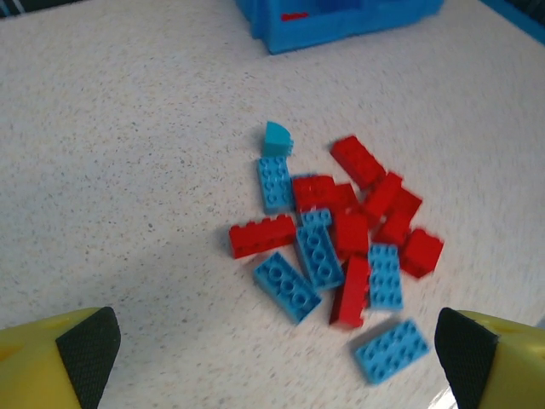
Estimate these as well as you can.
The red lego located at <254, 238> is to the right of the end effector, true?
No.
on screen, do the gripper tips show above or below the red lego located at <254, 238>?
Below.
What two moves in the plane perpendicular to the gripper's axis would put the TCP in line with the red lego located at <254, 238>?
Left 0.02 meters / down 0.10 meters.
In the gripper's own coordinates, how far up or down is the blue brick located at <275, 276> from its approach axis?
Down 0.13 meters.
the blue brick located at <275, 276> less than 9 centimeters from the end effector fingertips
No.
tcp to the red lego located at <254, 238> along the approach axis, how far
Roughly 0.20 meters.
